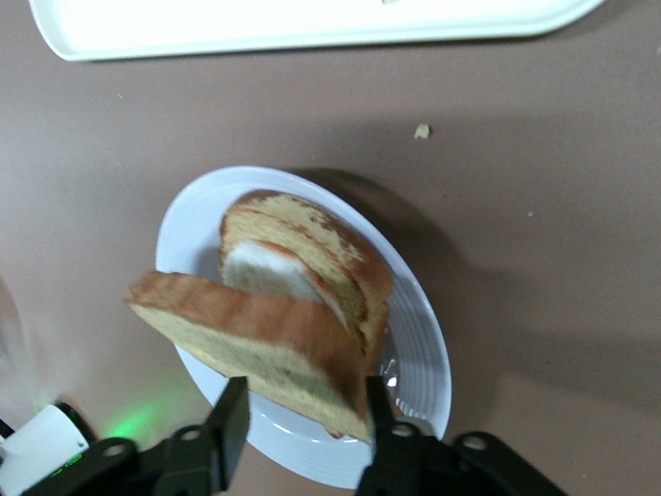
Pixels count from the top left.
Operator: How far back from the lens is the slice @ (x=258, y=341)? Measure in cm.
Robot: Roughly 14.3 cm.
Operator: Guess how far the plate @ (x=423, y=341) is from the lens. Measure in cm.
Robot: Approximately 19.3 cm.
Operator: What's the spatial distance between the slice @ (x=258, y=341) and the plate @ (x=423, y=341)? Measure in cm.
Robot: approx 8.7 cm
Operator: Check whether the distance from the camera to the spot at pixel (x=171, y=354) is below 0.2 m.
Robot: No.
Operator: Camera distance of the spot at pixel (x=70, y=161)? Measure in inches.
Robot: Maybe 14.5 in.
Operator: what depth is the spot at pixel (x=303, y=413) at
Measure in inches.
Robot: Estimated at 7.1 in.
